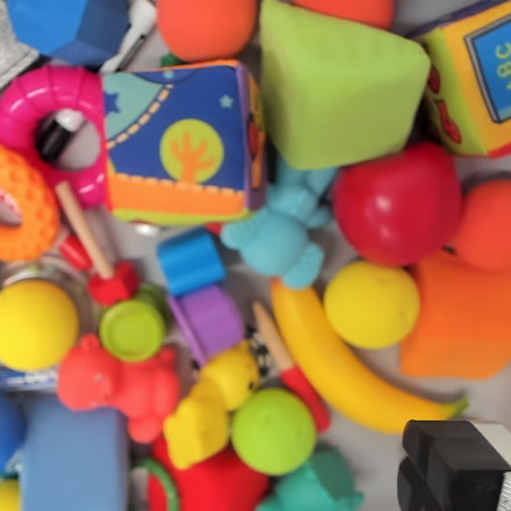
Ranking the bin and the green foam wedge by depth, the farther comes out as the bin.
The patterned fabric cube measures 3.6in across.
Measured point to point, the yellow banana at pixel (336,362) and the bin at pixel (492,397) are 5.7in apart.
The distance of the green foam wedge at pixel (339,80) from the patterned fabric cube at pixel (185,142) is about 3.5in.
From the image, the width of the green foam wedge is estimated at 3.7in.
